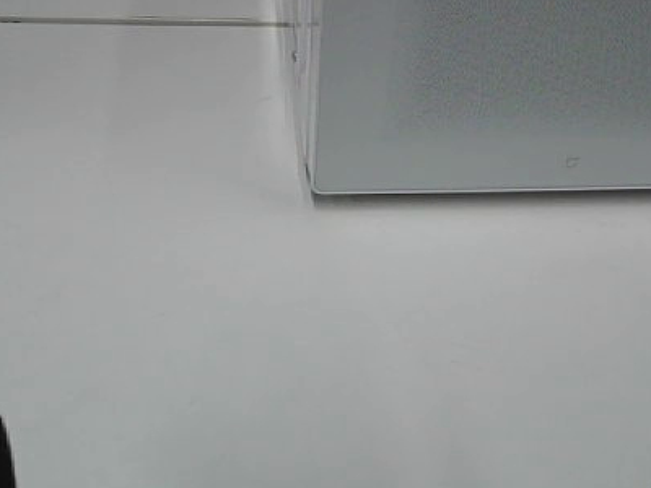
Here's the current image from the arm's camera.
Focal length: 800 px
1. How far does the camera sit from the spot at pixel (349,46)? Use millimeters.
449
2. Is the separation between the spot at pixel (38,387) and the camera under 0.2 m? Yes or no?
no
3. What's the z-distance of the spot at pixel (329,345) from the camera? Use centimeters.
46.3
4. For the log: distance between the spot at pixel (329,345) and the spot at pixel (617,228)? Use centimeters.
22.2
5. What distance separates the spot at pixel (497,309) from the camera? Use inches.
19.2
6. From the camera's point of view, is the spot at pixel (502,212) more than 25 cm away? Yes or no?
yes
